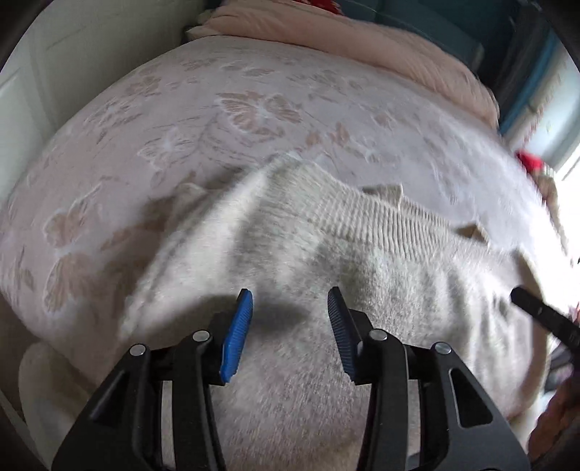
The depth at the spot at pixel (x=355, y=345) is 2.8 inches.
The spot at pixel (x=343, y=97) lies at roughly 15.1 inches from the camera.
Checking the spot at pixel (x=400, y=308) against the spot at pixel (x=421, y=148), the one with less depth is the spot at pixel (x=400, y=308).
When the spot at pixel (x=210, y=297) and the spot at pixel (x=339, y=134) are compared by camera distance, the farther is the spot at pixel (x=339, y=134).
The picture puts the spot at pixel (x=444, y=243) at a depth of 6.9 inches.
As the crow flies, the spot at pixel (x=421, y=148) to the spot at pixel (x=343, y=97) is 7.3 inches.
